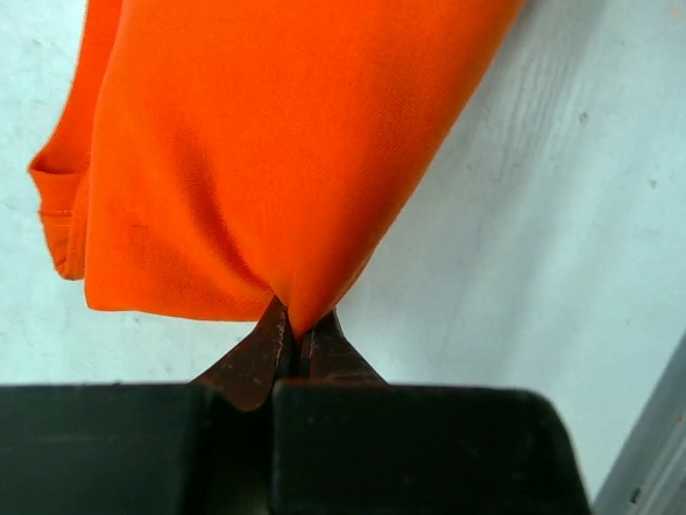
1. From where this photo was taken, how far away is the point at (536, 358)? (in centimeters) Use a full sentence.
Along the camera's viewing axis, the point at (536, 358) is 20.9 centimeters out.
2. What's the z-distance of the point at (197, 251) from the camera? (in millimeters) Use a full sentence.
The depth of the point at (197, 251) is 146 millimeters.
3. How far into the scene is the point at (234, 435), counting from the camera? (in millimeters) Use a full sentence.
The range from the camera to the point at (234, 435) is 46 millimeters.
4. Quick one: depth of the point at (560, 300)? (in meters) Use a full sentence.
Along the camera's viewing axis, the point at (560, 300) is 0.198 meters out.
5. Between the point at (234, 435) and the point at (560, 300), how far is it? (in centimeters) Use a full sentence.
In the real scene, the point at (560, 300) and the point at (234, 435) are separated by 18.4 centimeters, point to point.
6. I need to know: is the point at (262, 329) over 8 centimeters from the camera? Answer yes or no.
Yes
